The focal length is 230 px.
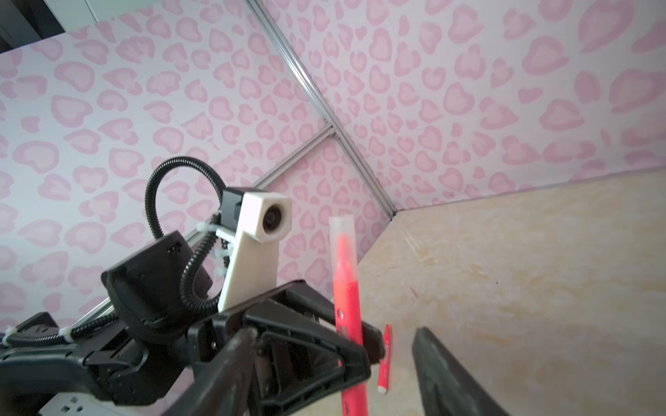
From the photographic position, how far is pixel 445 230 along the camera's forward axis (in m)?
0.613

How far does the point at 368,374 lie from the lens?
12.4 centimetres

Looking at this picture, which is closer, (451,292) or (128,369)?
(128,369)

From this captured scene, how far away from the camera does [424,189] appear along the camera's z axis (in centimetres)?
78.3

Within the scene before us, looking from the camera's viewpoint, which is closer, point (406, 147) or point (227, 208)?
point (227, 208)

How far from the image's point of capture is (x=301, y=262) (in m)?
0.782

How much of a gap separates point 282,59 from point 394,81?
1.395ft

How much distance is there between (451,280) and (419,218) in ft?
0.991

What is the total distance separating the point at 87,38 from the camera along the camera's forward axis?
1.915ft

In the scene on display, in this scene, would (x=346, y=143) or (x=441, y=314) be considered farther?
(x=346, y=143)

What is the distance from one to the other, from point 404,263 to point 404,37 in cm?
52.4

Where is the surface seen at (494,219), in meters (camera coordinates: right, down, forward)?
(0.370, 0.023, 0.526)

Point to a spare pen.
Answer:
(384, 360)

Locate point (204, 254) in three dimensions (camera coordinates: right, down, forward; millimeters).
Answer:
(-104, 35, 191)

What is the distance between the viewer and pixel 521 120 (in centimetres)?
49.3

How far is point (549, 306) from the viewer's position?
328 mm

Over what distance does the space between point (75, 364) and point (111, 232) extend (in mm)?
468

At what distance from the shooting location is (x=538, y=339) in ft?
1.007
